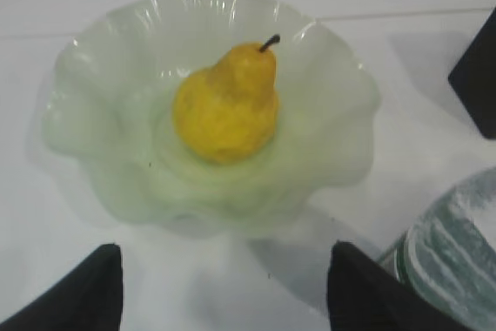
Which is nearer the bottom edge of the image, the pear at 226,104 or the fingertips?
The fingertips.

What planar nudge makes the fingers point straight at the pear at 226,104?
0.2 centimeters right; 1.1 centimeters up.

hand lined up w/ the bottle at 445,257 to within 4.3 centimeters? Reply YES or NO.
NO.

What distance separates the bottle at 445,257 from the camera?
16.9 centimeters.

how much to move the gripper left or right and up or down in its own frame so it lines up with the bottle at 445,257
8.6 centimeters right; 2.3 centimeters down.

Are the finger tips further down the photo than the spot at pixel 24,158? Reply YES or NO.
YES.

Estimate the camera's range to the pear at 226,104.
26.2 centimeters.

